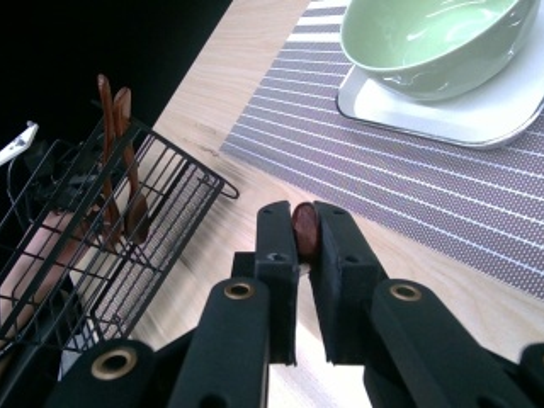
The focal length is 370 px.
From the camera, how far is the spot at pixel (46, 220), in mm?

418

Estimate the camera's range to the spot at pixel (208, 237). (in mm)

379

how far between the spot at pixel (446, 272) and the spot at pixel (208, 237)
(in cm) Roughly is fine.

23

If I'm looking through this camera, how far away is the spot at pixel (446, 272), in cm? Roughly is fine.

22

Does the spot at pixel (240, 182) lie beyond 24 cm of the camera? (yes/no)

yes

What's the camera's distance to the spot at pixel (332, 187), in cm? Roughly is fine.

30

